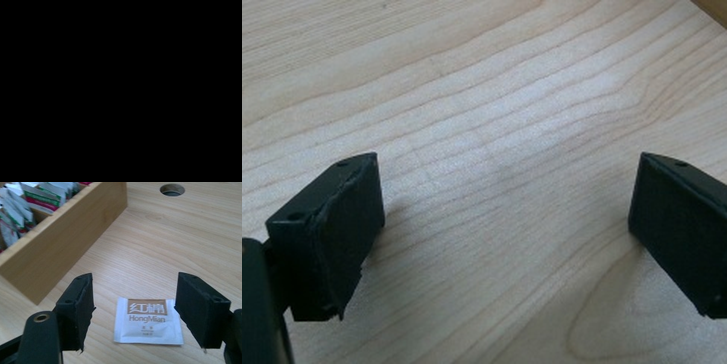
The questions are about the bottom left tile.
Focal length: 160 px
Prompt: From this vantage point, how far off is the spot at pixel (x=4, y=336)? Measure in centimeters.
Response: Somewhere near 18.3 cm.

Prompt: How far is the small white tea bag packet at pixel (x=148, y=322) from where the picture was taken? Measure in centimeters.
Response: It's about 18.1 cm away.

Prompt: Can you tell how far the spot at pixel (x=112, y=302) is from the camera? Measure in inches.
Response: Somewhere near 7.8 in.

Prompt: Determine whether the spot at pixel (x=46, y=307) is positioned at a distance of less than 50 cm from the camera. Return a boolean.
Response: True

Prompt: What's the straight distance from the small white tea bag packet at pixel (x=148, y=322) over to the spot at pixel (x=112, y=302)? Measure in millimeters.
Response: roughly 48 mm

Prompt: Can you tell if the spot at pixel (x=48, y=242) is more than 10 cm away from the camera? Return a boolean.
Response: True

